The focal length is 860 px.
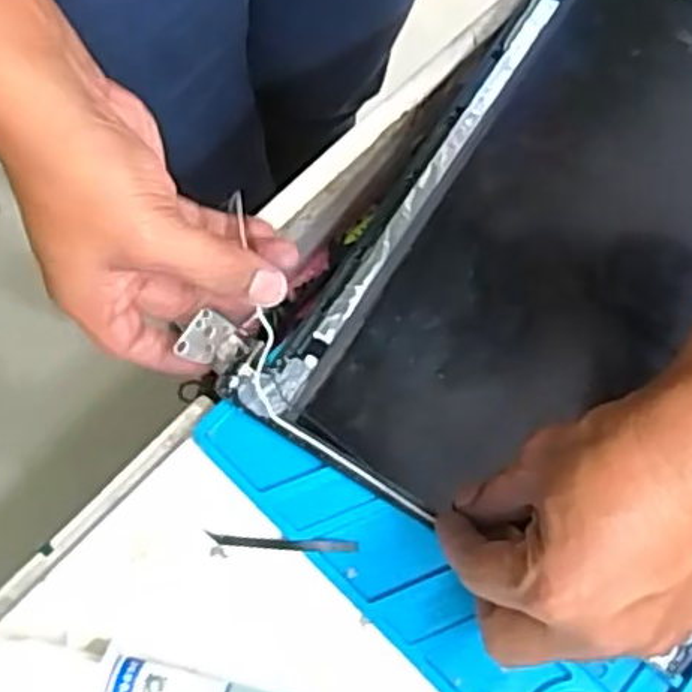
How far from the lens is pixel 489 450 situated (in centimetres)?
42.1

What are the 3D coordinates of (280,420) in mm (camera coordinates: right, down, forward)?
(-30, 34, 426)

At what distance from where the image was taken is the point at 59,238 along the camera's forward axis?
36.7cm

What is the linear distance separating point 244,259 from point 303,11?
329 millimetres

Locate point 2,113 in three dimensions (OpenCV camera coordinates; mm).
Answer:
(-134, -93, 340)

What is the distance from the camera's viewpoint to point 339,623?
0.41 metres

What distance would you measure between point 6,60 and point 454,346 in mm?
242

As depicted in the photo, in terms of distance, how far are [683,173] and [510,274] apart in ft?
0.42

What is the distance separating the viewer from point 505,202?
1.517 ft

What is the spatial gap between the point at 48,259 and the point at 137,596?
15.8cm

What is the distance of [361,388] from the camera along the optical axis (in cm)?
43.3

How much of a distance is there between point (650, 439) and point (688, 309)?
0.16 metres

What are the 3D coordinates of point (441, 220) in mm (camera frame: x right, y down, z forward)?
(53, -69, 456)

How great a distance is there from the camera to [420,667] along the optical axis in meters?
0.40

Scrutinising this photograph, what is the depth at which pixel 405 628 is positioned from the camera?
1.331ft

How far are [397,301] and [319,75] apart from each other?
0.34m

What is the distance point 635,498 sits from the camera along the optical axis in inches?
11.88

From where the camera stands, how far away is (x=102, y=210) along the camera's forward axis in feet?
1.16
